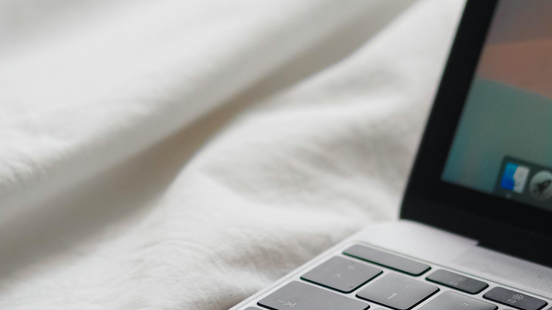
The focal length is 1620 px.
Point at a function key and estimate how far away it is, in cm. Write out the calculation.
Location: (387, 259)
Endpoints: (347, 247), (429, 270)
Size in the image = √((429 - 347)² + (270 - 247)²) = 85 px
Actual size ≈ 2.4 cm
Depth = focal length × actual size / size in the image = 1620 × 2.4 / 85 = 45.7 cm
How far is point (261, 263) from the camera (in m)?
0.459
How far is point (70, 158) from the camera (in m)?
0.470
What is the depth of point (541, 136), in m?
0.450
